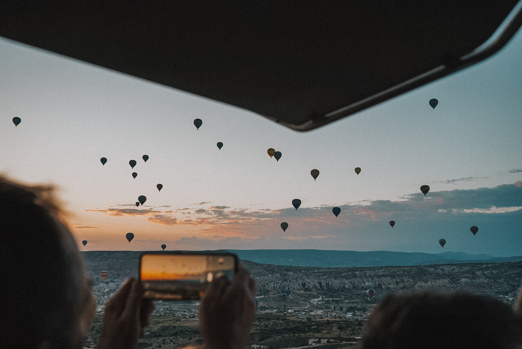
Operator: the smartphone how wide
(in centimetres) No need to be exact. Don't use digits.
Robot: Seven centimetres
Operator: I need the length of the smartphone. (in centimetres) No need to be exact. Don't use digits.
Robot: Fifteen centimetres
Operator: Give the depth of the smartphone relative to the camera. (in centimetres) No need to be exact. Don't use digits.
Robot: Seventy-four centimetres
